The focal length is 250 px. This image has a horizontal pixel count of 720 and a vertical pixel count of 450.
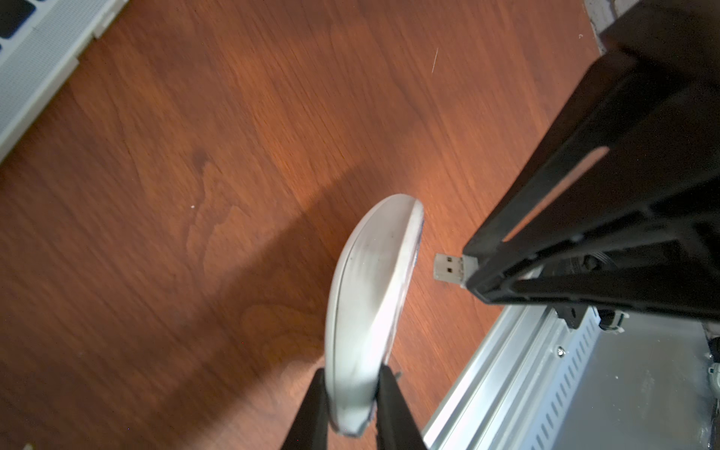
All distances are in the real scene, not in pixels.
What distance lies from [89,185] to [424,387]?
0.688 feet

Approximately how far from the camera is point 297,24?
153mm

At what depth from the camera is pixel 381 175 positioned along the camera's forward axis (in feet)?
0.563

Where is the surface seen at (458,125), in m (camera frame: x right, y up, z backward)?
(0.087, 0.083, -0.213)

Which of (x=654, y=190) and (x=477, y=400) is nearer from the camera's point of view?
(x=654, y=190)

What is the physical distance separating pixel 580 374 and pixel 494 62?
319mm

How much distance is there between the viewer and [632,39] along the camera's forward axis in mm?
72

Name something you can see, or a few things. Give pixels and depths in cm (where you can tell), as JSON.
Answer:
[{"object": "slotted cable duct", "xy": [561, 389]}, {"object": "white oval mouse", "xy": [369, 291], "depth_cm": 9.2}, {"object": "wireless mouse receiver", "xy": [447, 269], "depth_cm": 12.5}]

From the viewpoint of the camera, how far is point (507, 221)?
0.348 feet

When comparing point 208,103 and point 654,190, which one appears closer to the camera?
point 654,190

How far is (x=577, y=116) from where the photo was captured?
0.266 feet

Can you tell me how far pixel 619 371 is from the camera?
31.3cm

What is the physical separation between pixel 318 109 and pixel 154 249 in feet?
0.361

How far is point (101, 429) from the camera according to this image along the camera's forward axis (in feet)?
0.325

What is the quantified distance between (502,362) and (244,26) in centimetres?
29.1

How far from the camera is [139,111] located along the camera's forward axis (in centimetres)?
11.3

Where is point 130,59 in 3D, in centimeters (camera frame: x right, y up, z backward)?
(-10.0, 7.1, -11.2)

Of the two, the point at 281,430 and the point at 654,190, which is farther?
the point at 281,430
